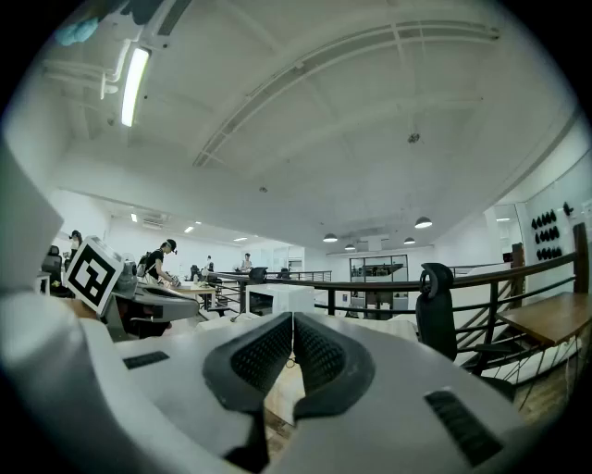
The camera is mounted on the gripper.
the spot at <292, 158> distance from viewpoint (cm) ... 273.4
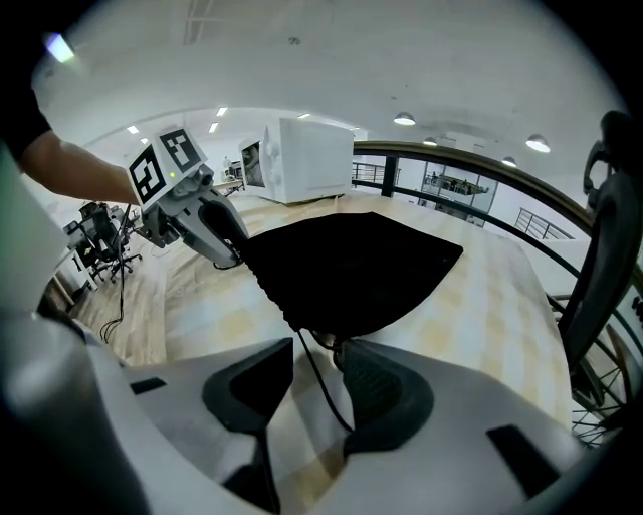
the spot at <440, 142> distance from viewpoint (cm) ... 343.1
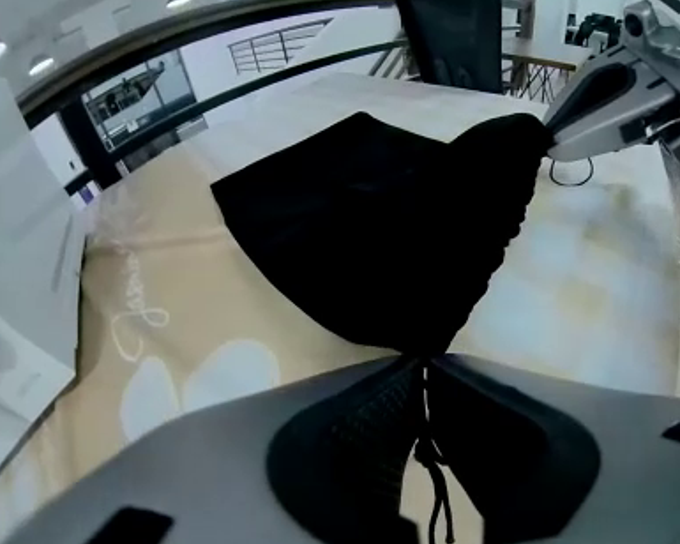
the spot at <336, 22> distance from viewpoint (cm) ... 193.6
